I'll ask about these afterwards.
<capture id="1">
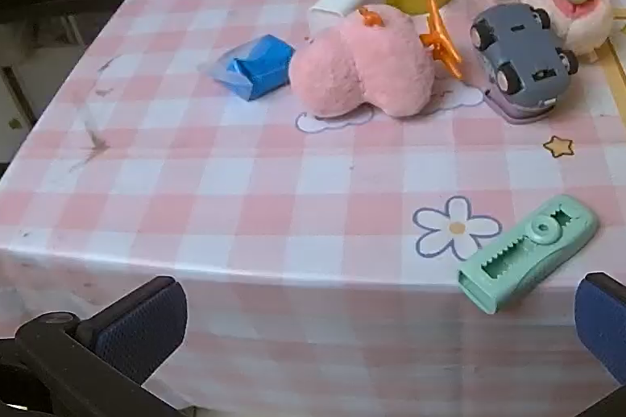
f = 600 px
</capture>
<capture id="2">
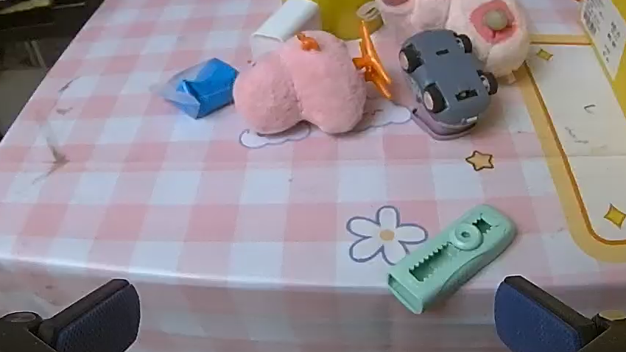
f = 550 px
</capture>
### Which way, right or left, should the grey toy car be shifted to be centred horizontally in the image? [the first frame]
left

